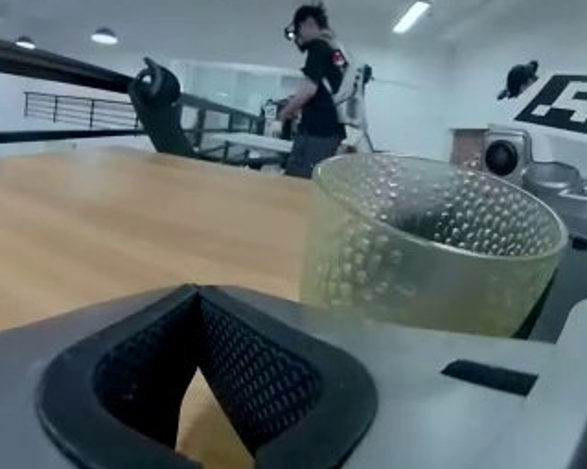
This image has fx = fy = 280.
### Estimate the camera's range to the dark railing seen at (21, 70). Answer in a sentence. Answer n/a if you can't see it.
The dark railing seen at (21, 70) sits 15.0in from the camera.

### Tell me how far into the scene the surface at (70, 72) sits, measured from the camera. Answer in a sentence.
The estimated depth of the surface at (70, 72) from the camera is 21.5in.

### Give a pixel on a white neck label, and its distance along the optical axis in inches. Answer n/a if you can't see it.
n/a

